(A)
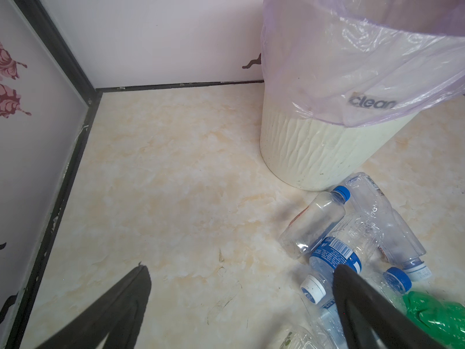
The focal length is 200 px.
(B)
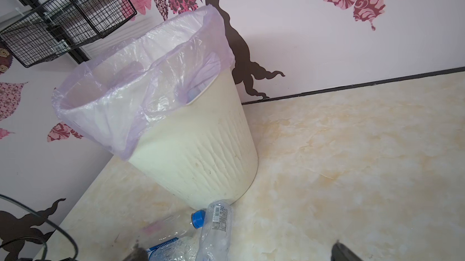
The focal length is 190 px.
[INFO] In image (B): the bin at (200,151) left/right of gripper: Left
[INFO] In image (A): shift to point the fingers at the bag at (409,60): 15.2 centimetres right, then 8.8 centimetres up
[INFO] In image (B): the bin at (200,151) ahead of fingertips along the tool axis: 19.5 centimetres
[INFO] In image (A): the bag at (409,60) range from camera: 17.1 centimetres
